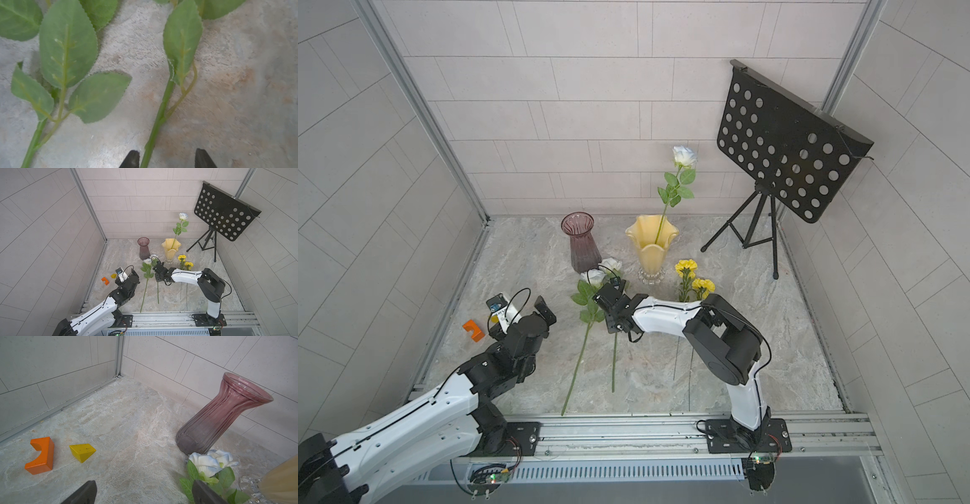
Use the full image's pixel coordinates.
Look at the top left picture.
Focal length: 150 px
gripper advance needed to reach the white fabric rose near [162, 105]:
3 centimeters
